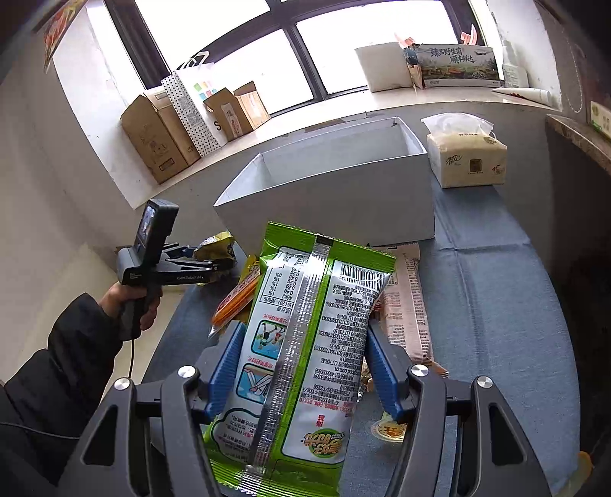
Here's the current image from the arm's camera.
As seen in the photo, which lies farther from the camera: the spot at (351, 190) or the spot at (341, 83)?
the spot at (341, 83)
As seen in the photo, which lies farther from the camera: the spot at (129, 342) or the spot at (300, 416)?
the spot at (129, 342)
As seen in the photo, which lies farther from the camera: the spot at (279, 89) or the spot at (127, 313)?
the spot at (279, 89)
